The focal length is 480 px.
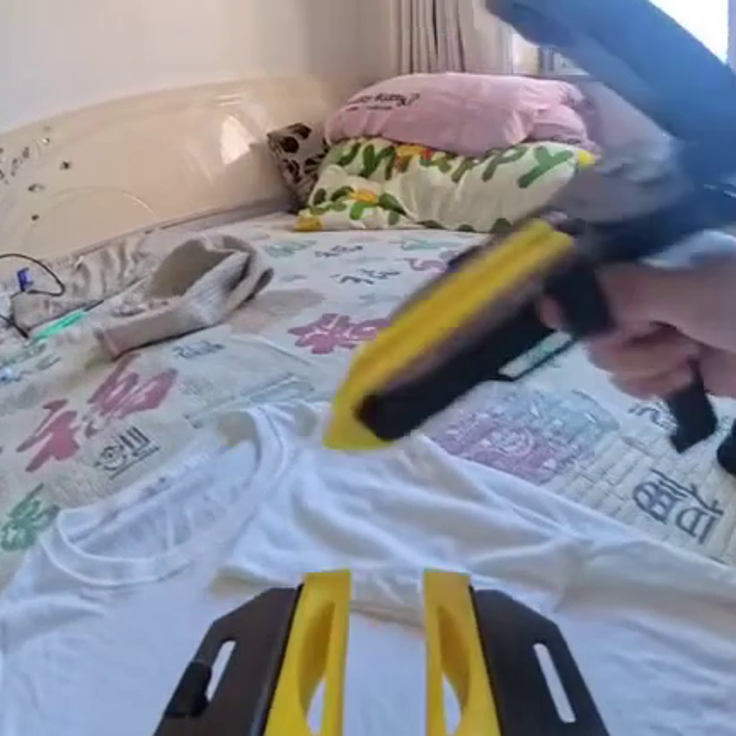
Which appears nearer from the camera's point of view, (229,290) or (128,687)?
(128,687)

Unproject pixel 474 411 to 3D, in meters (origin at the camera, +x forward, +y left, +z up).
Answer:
(0.488, -0.109, -0.041)

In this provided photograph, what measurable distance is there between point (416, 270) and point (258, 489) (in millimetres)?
720

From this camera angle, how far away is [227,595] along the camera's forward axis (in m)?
0.291

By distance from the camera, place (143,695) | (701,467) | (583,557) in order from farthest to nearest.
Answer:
1. (701,467)
2. (583,557)
3. (143,695)

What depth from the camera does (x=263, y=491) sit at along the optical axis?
1.273 feet

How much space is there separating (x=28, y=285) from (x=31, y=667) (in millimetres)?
1507

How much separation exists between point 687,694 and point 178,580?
0.357 metres

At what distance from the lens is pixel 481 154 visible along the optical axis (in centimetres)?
158.8

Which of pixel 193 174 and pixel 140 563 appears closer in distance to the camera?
pixel 140 563

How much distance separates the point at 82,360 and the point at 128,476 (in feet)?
1.590

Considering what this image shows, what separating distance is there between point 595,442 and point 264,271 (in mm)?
679

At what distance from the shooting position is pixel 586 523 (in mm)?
331

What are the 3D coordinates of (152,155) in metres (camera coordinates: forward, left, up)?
(2.014, 0.922, 1.008)

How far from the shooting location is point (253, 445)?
45.4cm

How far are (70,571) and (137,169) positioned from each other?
211.0cm

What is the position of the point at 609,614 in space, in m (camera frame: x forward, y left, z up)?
(0.254, -0.159, -0.148)

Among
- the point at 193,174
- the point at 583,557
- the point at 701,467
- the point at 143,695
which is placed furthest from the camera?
the point at 193,174

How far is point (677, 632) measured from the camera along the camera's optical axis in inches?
9.23

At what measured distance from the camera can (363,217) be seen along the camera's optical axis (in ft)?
5.267

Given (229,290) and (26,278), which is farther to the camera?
(26,278)

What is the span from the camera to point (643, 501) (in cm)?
35.5

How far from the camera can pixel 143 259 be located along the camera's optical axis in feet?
4.702
